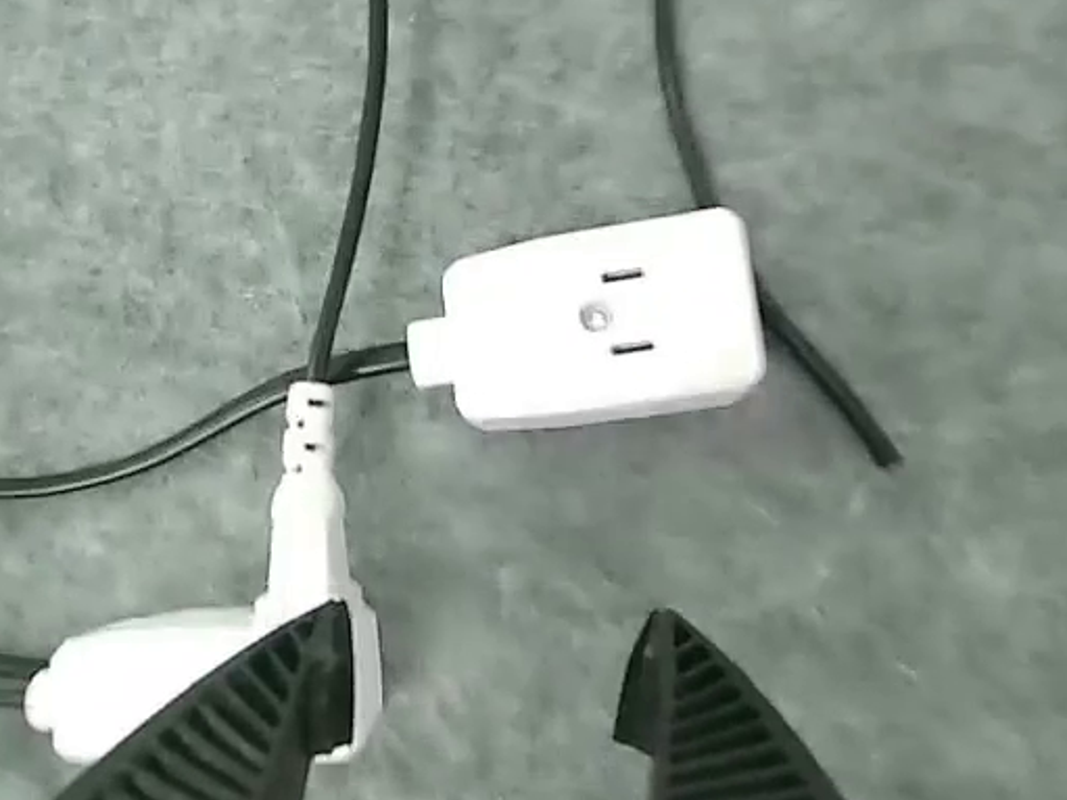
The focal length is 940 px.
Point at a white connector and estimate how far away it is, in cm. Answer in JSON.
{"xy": [627, 318], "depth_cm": 15.3}
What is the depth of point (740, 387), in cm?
15.1
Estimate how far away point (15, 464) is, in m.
0.183
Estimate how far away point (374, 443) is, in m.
0.177
